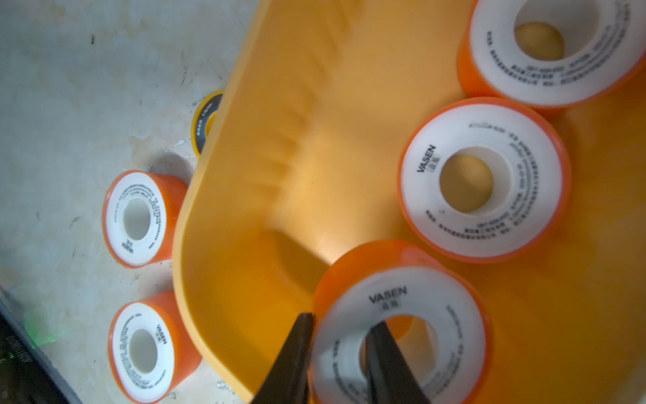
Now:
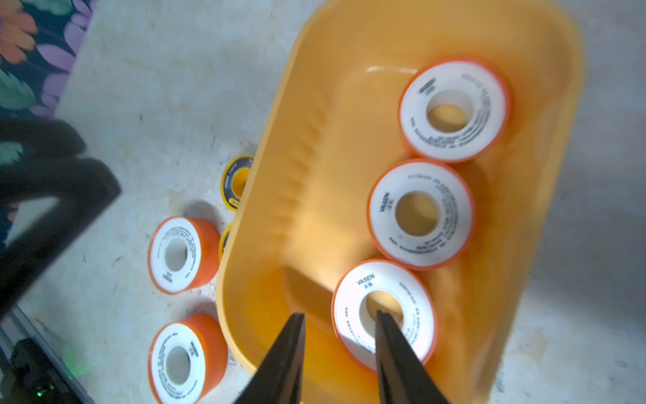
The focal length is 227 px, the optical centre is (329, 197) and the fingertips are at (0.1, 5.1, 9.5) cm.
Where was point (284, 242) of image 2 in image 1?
[276, 198]
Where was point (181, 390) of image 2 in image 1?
[147, 379]
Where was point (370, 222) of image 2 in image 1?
[401, 185]
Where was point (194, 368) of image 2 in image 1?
[162, 357]
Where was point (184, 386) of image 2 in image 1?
[150, 375]
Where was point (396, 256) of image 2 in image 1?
[432, 239]
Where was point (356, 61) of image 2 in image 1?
out of view
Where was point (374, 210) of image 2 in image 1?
[410, 169]
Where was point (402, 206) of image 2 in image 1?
[450, 166]
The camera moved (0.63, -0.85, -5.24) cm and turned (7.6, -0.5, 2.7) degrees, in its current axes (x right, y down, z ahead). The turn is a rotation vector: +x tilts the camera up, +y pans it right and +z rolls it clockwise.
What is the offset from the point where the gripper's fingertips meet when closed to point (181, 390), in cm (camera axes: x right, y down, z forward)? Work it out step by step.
Same point in image 1: (147, 379)
Lens distortion: small
Corrected for the turn = (147, 379) rotated by (-7.6, 0.5, -2.7) degrees = (137, 443)
Disparity in y = 443 − 390 = 53 px
Pixels from centre = 443 − 197 = 246 px
Depth = (focal length × move down − pixels from centre × move ahead) ÷ disparity = (227 × (-0.85) − 246 × (-5.24)) ÷ 53 = (-192.95 − (-1289.04)) ÷ 53 = 1096.09 ÷ 53 = 20.7 cm
Right of the camera ≈ -13.6 cm
Down from the camera ≈ 16.4 cm
From the fingertips = (right, down, depth) − fingertips = (-13.6, 16.4, 20.7) − (0.1, 5.1, 9.5) = (-13.7, 11.3, 11.2) cm
Between the fingers? no
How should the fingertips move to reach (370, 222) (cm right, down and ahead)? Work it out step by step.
Same point in image 1: (401, 185)
Lens distortion: small
Corrected for the turn = (401, 185) rotated by (-7.6, 0.5, -2.7) degrees = (403, 212)
Disparity in x = 403 − 370 = 33 px
Pixels from centre = 403 − 329 = 74 px
Depth = (focal length × move right − pixels from centre × move ahead) ÷ disparity = (227 × 0.63 − 74 × (-5.24)) ÷ 33 = (143.01 − (-387.76)) ÷ 33 = 530.77 ÷ 33 = 16.1 cm
Right of the camera = (x − centre x) × depth ÷ focal length = (370 − 329) × 16.1 ÷ 227 = 2.9 cm
Down from the camera = (y − centre y) × depth ÷ focal length = (222 − 197) × 16.1 ÷ 227 = 1.8 cm
From the fingertips = (right, down, depth) − fingertips = (2.9, 1.8, 16.1) − (0.1, 5.1, 9.5) = (2.8, -3.3, 6.6) cm
Between the fingers? no
